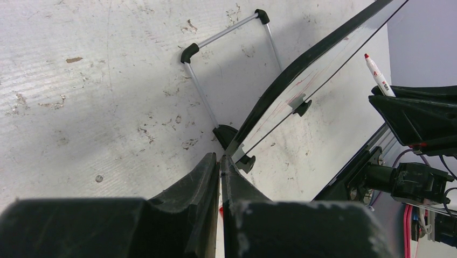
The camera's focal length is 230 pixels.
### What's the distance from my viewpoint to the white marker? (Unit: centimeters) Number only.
28.1

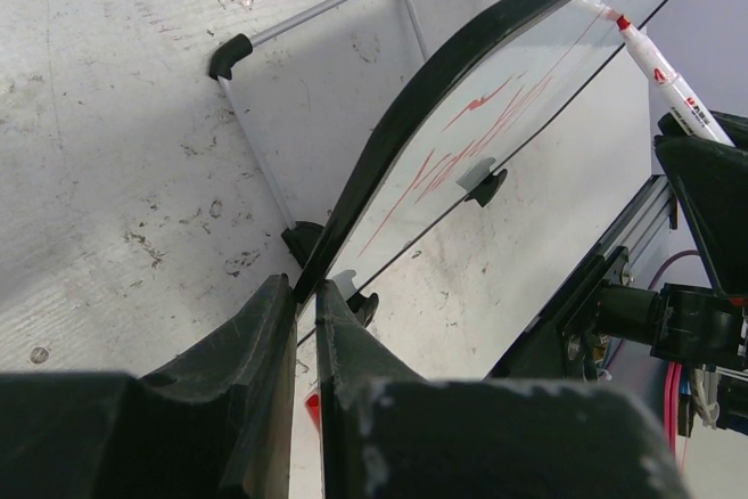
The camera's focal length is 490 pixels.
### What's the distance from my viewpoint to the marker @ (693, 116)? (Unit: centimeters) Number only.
19.5

